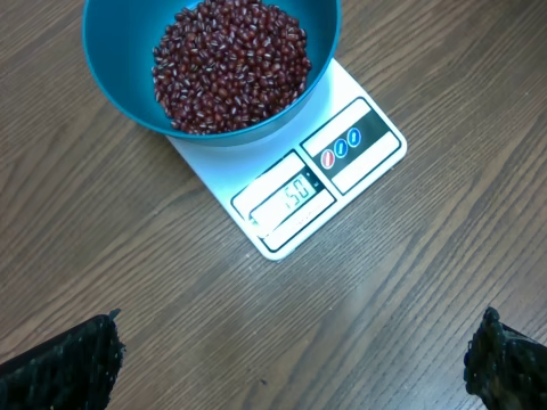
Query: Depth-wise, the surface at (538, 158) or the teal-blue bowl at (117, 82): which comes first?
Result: The teal-blue bowl at (117, 82).
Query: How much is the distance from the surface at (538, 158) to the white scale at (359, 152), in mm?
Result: 159 millimetres.
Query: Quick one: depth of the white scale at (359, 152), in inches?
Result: 11.9 inches.
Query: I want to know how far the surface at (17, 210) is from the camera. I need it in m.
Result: 0.334 metres.
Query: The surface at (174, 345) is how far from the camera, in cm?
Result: 29.9 centimetres.
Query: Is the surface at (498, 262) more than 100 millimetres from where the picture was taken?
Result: Yes.
